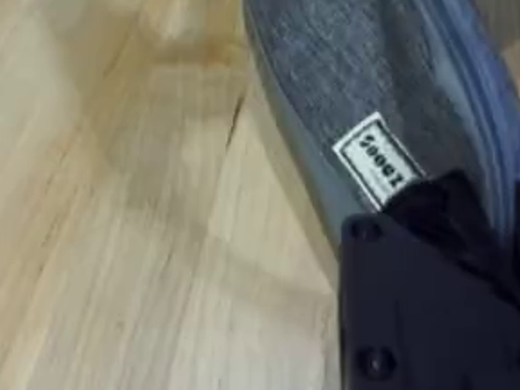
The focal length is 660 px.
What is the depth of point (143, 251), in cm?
24.7
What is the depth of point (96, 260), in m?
0.245
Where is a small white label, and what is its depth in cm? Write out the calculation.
Location: (380, 163)
Opposite edges: (354, 176), (399, 143)
Apparent span = √((399 − 354)² + (176 − 143)²) = 56 px
Real span ≈ 1.9 cm
Depth = focal length × real span ÷ apparent span = 660 × 1.9 ÷ 56 = 22.4 cm
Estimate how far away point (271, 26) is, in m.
0.253
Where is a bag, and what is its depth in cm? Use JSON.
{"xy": [392, 98], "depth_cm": 22.2}
